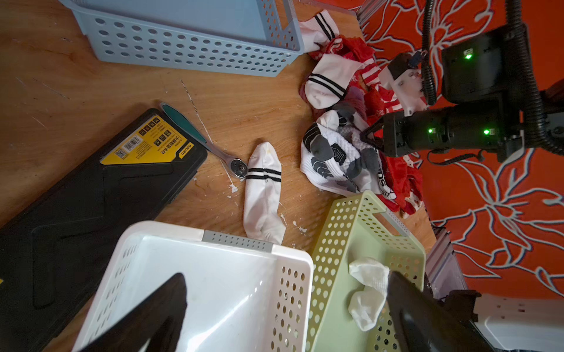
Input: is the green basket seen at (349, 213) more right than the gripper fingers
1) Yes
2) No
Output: 1)
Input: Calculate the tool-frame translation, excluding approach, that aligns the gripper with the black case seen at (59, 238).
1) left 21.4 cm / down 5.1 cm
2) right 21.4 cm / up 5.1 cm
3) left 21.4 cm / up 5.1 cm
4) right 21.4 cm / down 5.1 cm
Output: 1)
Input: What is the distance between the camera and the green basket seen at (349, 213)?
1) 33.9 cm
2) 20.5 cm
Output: 1)
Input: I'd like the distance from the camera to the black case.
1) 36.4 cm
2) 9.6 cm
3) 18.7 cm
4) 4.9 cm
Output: 3)
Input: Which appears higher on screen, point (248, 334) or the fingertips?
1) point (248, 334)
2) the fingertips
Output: 2)
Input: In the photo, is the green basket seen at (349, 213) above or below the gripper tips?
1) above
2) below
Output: 1)
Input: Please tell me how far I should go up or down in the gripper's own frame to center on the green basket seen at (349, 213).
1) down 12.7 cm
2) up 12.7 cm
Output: 1)
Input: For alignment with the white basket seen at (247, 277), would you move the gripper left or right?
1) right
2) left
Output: 2)
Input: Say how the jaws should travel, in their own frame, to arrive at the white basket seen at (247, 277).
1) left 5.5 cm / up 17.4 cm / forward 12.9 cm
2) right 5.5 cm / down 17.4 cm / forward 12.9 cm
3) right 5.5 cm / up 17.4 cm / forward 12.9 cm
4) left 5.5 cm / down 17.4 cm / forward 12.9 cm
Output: 4)
